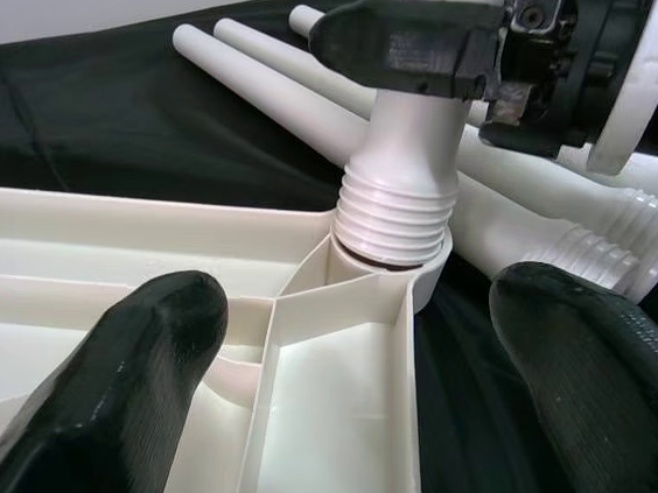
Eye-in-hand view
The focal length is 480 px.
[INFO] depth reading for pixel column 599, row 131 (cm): 13.8
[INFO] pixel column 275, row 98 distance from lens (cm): 33.1
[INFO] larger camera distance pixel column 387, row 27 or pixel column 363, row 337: pixel column 363, row 337
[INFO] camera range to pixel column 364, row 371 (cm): 21.1
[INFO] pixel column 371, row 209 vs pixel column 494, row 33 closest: pixel column 494, row 33
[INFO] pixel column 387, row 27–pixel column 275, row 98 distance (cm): 19.8
